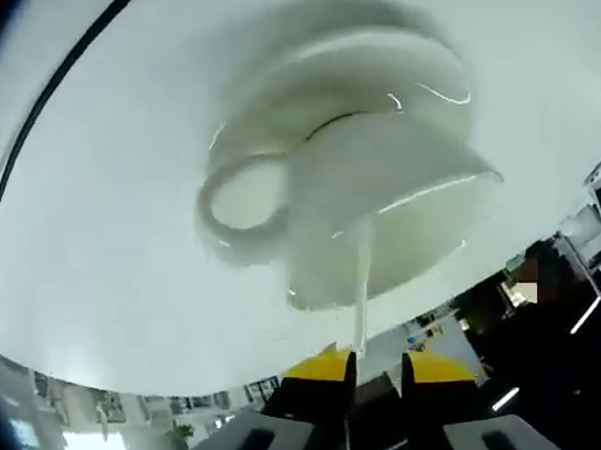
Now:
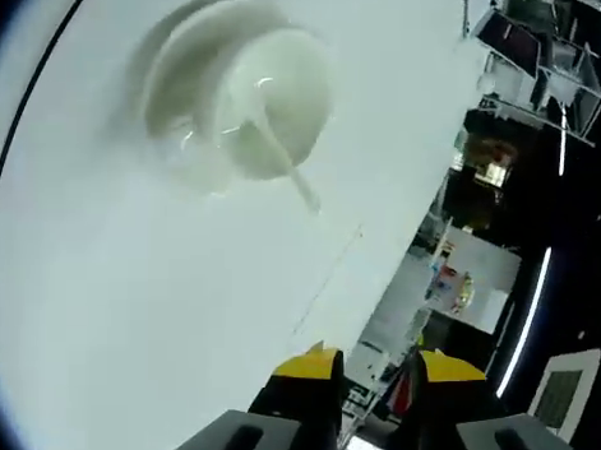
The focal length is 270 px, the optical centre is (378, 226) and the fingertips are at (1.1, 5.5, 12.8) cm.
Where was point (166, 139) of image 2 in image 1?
[233, 159]
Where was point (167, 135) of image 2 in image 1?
[237, 157]
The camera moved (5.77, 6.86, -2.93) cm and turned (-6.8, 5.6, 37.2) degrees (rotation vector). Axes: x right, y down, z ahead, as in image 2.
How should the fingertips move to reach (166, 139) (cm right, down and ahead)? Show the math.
Match in image 1: (233, 159)
Lens distortion: too large to triangulate
Depth ≈ 13.8 cm
Right of the camera ≈ -14.8 cm
Down from the camera ≈ -6.1 cm
From the fingertips = (right, down, depth) - fingertips = (-14.8, -6.1, 13.8) - (1.1, 5.5, 12.8) = (-15.9, -11.6, 1.0) cm
Between the fingers? no
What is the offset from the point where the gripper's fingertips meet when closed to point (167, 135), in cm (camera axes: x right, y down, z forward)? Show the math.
Match in image 1: (237, 157)
Lens distortion: too large to triangulate
Depth ≈ 13.7 cm
Right of the camera ≈ -14.6 cm
Down from the camera ≈ -6.3 cm
From the fingertips = (right, down, depth) - fingertips = (-14.6, -6.3, 13.7) - (1.1, 5.5, 12.8) = (-15.7, -11.8, 0.9) cm
Between the fingers? no
